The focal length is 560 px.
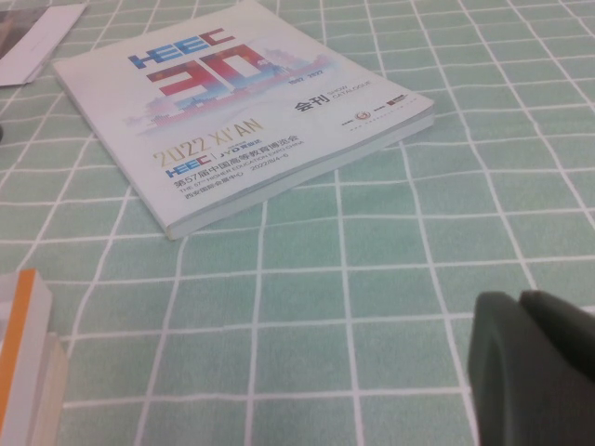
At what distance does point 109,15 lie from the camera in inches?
26.18

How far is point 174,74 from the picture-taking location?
1.635 ft

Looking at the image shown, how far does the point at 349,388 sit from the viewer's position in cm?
25.7

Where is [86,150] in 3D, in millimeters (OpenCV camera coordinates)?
(-156, -60, 434)

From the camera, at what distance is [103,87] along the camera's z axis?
49.2 centimetres

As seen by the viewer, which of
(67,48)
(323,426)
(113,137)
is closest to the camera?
(323,426)

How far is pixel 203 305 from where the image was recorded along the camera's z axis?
304 mm

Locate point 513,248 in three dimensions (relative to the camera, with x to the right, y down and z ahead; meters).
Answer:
(0.124, 0.011, 0.313)

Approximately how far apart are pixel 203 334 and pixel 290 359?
0.048 m

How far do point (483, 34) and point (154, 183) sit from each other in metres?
0.339

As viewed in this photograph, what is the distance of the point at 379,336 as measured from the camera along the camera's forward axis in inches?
10.91

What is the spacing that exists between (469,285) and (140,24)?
49.9 centimetres

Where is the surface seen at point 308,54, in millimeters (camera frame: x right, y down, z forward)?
(16, -156, 501)

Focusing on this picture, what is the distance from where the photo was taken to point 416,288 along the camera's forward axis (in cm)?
29.7

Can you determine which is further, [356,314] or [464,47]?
[464,47]

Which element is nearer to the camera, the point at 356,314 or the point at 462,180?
the point at 356,314

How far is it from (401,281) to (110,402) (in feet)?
0.518

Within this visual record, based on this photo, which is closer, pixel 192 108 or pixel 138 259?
pixel 138 259

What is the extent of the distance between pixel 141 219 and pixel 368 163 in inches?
6.16

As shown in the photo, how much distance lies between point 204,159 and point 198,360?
16.0 cm

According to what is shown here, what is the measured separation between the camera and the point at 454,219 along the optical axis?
13.18 inches

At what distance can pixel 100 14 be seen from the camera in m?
0.670

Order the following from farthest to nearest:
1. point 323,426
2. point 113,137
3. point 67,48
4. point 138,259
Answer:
point 67,48 → point 113,137 → point 138,259 → point 323,426
